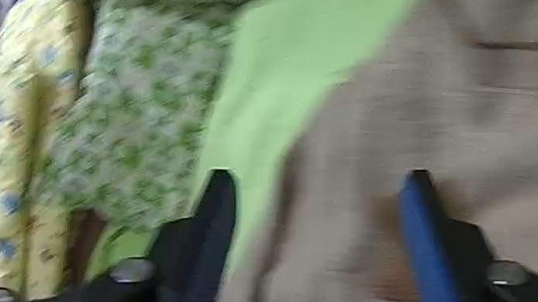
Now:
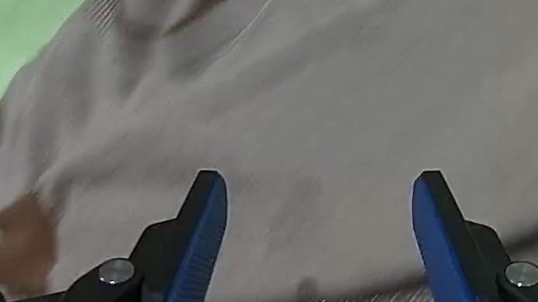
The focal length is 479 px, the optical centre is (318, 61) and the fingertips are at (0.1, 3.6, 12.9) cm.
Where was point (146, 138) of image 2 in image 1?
[524, 167]
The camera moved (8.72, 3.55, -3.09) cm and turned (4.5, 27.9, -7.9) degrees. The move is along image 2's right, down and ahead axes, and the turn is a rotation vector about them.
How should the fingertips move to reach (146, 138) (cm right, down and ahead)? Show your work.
Match in image 1: (524, 167)
Lens distortion: too large to triangulate
Depth ≈ 27.8 cm
Right of the camera ≈ -10.6 cm
Down from the camera ≈ 4.8 cm
From the fingertips = (right, down, depth) − fingertips = (-10.6, 4.8, 27.8) − (0.1, 3.6, 12.9) = (-10.7, 1.2, 14.9) cm
Between the fingers? no
